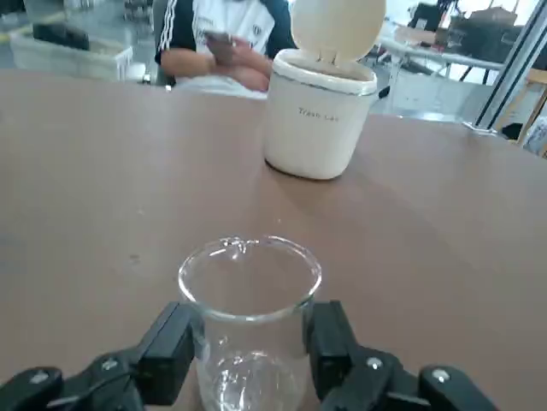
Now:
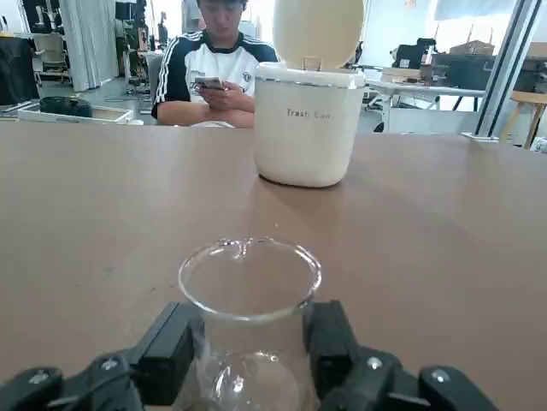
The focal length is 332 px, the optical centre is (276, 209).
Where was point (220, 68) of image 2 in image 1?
[229, 17]
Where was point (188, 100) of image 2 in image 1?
[194, 49]
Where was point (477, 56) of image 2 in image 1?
[497, 24]
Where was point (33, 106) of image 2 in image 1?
[25, 31]
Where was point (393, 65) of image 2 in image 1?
[409, 24]
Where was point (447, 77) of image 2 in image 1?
[462, 44]
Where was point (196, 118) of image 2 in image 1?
[201, 71]
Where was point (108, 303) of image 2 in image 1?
[137, 290]
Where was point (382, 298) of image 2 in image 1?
[363, 301]
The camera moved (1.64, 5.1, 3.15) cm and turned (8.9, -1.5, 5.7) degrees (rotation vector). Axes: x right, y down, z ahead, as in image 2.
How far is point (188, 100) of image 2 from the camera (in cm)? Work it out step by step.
Match in image 1: (194, 49)
Lens distortion: small
Corrected for the turn = (194, 49) rotated by (-8.9, 1.5, -5.7) degrees = (196, 117)
Shift in y = 117 - 100 = 17 px
Pixels from centre = 117 - 209 = -92 px
Depth = (focal length * move down - pixels from centre * move ahead) / shift = (332 * 5.1 - (-92) * 3.15) / 17 = (1693.2 - (-289.8)) / 17 = 1983 / 17 = 116.6 cm
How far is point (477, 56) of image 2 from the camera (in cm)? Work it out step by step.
Match in image 1: (497, 24)
Lens distortion: small
Corrected for the turn = (497, 24) rotated by (-8.9, 1.5, -5.7) degrees = (477, 65)
Shift in y = 65 - 56 = 9 px, too small to triangulate
Depth by eye ~ 229.8 cm
